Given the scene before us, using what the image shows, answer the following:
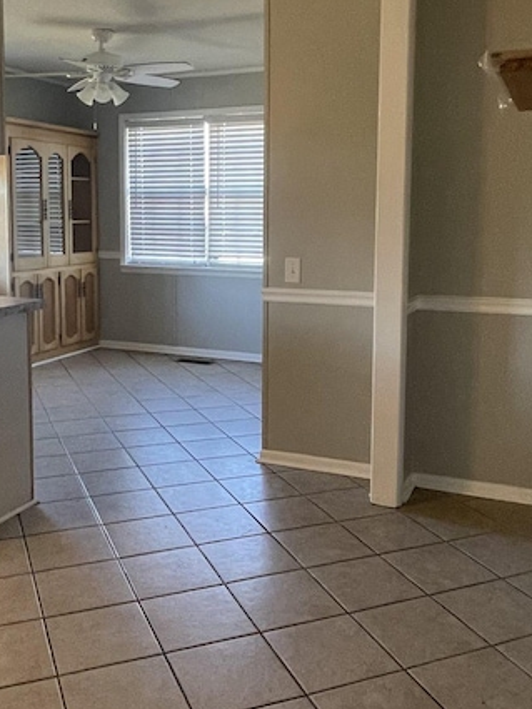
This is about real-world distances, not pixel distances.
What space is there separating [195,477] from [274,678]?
1.63 m

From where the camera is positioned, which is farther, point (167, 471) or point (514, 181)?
point (167, 471)

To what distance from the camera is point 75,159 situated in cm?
653

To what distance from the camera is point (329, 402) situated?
3793mm

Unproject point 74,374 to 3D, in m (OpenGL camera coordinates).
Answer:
(-1.54, -0.15, -5.99)

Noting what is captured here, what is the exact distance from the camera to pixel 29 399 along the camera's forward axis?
10.9 ft

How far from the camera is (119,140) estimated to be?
6655mm

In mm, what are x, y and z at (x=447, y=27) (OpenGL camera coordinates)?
(799, 1448, -3288)

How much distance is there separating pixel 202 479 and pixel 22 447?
0.92 m

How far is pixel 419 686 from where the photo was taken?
2.24 meters

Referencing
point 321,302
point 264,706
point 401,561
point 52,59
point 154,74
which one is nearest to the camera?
point 264,706

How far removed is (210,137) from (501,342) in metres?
3.72

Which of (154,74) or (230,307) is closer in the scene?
(154,74)

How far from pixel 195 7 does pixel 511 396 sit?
9.19ft

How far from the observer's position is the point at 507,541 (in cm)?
316

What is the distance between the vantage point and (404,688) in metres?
2.23

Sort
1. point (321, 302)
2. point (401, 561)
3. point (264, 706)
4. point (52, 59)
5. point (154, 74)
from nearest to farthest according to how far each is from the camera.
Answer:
point (264, 706) → point (401, 561) → point (321, 302) → point (154, 74) → point (52, 59)

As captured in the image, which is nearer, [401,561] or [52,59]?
[401,561]

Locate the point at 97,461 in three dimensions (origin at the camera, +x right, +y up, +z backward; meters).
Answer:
(-0.90, -0.56, -4.02)

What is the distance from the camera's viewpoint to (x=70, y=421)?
4726 millimetres

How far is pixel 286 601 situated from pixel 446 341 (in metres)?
1.47

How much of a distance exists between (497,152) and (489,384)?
1.03 meters

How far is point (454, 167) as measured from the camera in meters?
3.38
